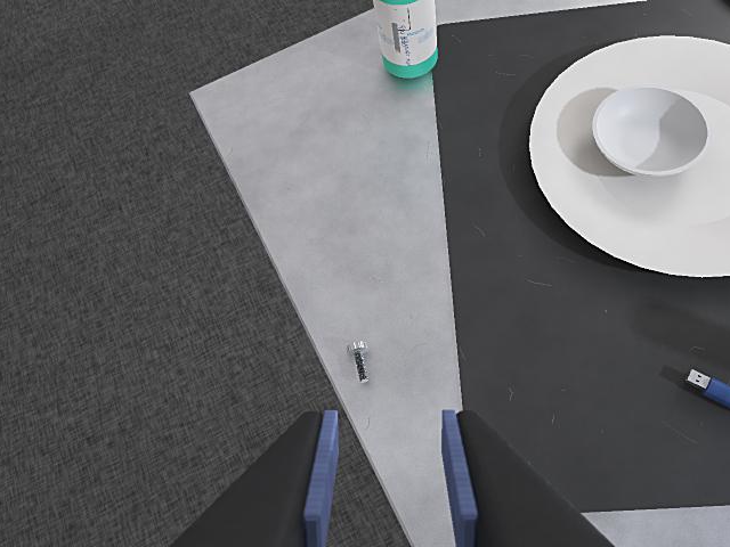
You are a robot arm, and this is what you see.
[request] Now find how far point <376, 81> is from the plug @ <720, 391>. Report lengths in cm.
[reply] About 36.0 centimetres
[request] Is the plate @ <718, 201> nearer than 24 centimetres to the camera or not? Yes or no?
[reply] No
[request] Pick the farther one: the bowl @ <651, 130> or point <376, 81>.
[reply] Point <376, 81>
[request] I'm checking: the bolt @ <358, 353> further than 28 centimetres from the camera? Yes or no?
[reply] Yes
[request] Point <104, 186> and the plug @ <720, 391>: which one is nearer to the camera?
[reply] The plug @ <720, 391>
[request] Next, the distance between the plate @ <718, 201> and the bolt @ <358, 353>. Report lengths in cm.
[reply] About 28.0 centimetres
[request] What's the camera depth reading for point <483, 301>? Report lengths in cm.
[reply] About 44.4 centimetres
[request] Find the distance between point <90, 309> and the camera. Report lengths in cm.
[reply] About 126.4 centimetres
